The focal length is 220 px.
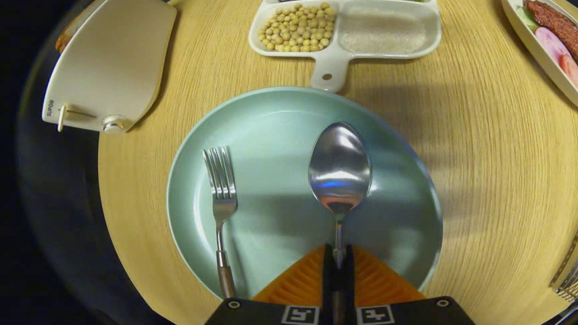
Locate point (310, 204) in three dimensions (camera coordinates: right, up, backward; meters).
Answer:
(0.015, -0.034, -0.156)

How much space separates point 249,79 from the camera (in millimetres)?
188

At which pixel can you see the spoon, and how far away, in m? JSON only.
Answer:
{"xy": [339, 171], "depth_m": 0.135}

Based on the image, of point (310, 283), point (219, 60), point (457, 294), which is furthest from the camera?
point (219, 60)

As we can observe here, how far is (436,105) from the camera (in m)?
0.129

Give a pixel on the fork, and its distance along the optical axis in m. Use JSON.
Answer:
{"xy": [222, 204], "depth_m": 0.176}

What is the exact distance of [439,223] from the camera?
105 mm

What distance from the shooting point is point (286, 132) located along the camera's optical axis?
0.159m

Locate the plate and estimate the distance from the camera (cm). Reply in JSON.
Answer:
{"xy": [280, 116], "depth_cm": 15.7}

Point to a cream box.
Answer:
[111,59]

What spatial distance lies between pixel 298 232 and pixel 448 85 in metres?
0.173

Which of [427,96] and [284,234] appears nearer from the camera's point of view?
[427,96]

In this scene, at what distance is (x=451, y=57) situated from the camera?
0.122 m

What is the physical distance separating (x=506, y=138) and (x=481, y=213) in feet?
0.236

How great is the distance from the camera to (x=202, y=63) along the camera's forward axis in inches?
8.46

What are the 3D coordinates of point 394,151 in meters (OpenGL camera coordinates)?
(0.061, 0.008, -0.119)

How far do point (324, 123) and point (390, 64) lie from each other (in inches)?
3.03

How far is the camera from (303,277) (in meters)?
0.101

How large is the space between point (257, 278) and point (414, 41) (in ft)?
0.855

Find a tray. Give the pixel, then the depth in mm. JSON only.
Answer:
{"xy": [334, 72], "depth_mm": 137}

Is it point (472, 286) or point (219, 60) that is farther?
point (219, 60)

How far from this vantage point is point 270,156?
0.545ft

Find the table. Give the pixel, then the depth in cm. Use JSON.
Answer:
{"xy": [496, 143], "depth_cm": 11.0}
